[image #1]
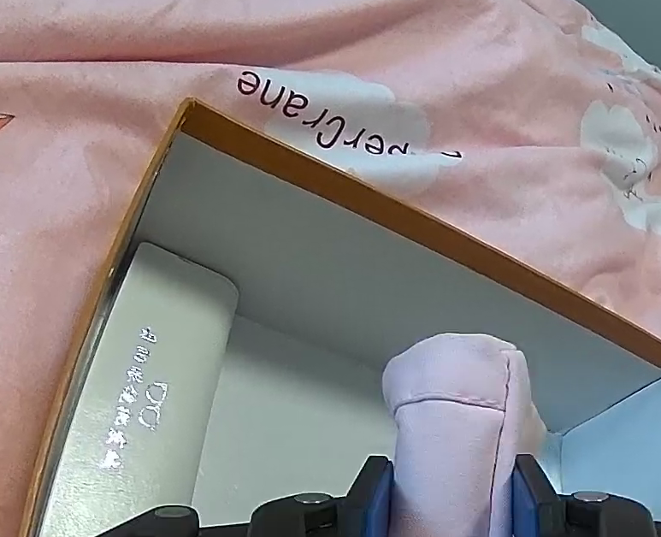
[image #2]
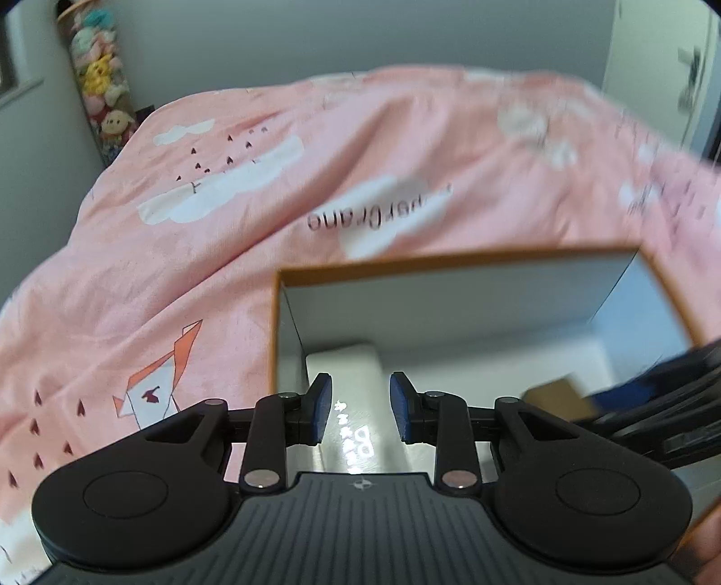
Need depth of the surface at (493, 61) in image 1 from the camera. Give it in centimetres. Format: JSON {"value_cm": 49.1}
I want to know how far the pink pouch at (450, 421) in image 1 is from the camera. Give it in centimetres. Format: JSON {"value_cm": 14.3}
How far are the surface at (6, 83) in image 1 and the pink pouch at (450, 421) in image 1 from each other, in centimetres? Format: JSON {"value_cm": 28.9}
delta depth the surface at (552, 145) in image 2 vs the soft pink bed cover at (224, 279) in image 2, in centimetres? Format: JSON {"value_cm": 20.1}
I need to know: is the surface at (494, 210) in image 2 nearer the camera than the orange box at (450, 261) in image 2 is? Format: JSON {"value": false}
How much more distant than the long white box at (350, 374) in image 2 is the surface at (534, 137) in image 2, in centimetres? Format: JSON {"value_cm": 21.6}
